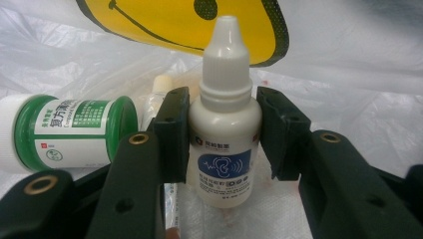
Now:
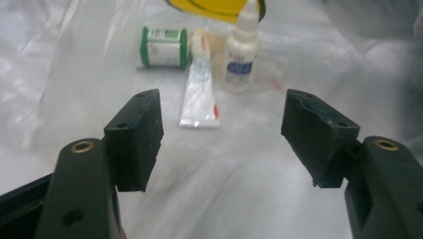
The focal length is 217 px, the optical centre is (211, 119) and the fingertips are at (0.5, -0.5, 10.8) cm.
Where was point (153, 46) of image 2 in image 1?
[47, 147]
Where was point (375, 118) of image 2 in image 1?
out of view
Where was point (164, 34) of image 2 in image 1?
[72, 118]
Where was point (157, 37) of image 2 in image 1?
[56, 127]
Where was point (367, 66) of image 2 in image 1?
out of view
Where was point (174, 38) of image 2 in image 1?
[93, 125]
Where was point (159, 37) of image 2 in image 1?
[60, 126]
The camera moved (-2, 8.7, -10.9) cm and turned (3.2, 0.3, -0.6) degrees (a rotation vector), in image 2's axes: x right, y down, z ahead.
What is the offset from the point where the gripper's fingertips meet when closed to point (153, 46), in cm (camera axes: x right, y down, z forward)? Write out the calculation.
Match in image 1: (47, 147)
Lens distortion: small
With the camera's turn undone = (47, 147) rotated by (-3.2, -0.3, 0.6) degrees = (43, 158)
Disparity in y = 158 − 46 = 112 px
Pixels from centre = 158 − 119 = 39 px
Depth = (focal length × move down − pixels from centre × move ahead) / disparity = (217 × 8.7 − 39 × (-10.9)) / 112 = (1887.9 − (-425.1)) / 112 = 2313 / 112 = 20.7 cm
Right of the camera ≈ -5.6 cm
Down from the camera ≈ -7.1 cm
From the fingertips = (right, down, depth) − fingertips = (-5.6, -7.1, 20.7) − (0.5, -0.5, 10.8) = (-6.1, -6.6, 9.9) cm
Between the fingers? no
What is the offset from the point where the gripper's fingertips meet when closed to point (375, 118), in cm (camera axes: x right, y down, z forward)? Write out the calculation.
Match in image 1: out of view, so can't triangulate
Depth by eye ≈ 21.4 cm
Right of the camera ≈ 16.3 cm
Down from the camera ≈ -0.2 cm
From the fingertips = (right, down, depth) − fingertips = (16.3, -0.2, 21.4) − (0.5, -0.5, 10.8) = (15.8, 0.3, 10.6) cm
Between the fingers? no
